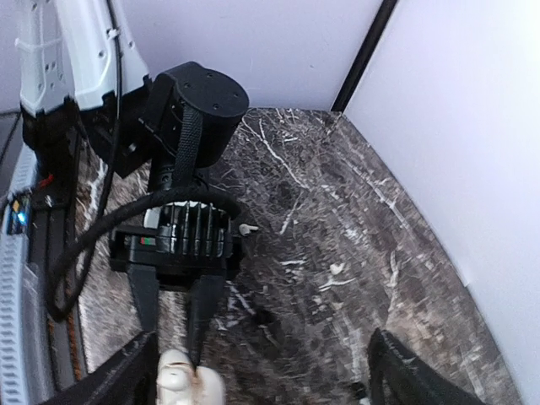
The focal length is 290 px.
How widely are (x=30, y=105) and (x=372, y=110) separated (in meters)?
0.802

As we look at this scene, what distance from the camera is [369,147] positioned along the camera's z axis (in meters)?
0.748

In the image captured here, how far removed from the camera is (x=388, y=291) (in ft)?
1.490

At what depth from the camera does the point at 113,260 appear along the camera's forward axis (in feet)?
0.621

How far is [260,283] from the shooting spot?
1.332 ft

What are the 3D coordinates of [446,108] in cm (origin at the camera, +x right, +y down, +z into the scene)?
(42.7, -21.9, 55.1)

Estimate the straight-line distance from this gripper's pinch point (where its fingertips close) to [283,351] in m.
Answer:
0.293

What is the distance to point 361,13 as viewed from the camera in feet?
2.072

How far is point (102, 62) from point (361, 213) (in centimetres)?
51.3

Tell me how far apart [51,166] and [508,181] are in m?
0.850

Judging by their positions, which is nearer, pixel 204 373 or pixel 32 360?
pixel 204 373

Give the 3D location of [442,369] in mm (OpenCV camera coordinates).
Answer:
(311, 287, 374)

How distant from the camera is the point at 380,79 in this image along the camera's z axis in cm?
71.5

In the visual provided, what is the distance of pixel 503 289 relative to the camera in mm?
455

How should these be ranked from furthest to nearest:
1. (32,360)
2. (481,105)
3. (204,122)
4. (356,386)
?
(481,105), (356,386), (32,360), (204,122)

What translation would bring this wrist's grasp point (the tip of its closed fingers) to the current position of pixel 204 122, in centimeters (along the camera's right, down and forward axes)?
(-3.9, -10.5, 9.1)

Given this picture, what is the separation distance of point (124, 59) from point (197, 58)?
1.429 ft

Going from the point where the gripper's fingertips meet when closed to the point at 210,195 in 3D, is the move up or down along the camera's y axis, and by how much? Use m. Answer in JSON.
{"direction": "up", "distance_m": 0.055}

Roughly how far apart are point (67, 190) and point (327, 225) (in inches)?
17.89

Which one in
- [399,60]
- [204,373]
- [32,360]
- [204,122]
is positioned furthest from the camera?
[399,60]

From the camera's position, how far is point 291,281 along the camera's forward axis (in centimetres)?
42.1

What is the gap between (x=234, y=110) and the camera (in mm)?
193

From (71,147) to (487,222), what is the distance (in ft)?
2.814

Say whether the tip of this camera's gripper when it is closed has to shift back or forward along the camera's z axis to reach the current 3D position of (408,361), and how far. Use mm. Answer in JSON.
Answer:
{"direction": "back", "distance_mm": 26}

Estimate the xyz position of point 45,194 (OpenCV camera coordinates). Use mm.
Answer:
(-347, -14, 376)

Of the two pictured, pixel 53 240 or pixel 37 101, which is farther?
pixel 53 240

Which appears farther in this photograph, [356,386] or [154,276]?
[356,386]
